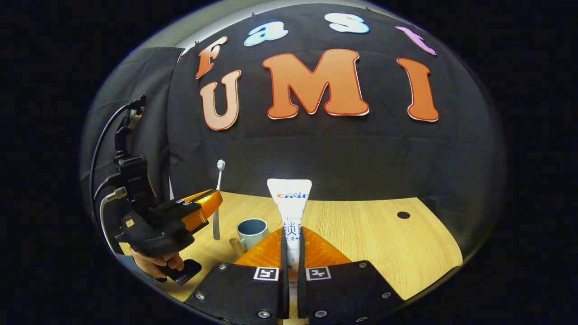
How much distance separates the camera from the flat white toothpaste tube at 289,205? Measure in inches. 5.9
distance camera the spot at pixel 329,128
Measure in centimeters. 45.4
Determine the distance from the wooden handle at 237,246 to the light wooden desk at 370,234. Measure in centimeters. 36.1
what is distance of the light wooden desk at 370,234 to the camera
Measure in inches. 13.0
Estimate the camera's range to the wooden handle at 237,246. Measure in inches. 10.4
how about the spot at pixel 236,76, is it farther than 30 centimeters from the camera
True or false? true
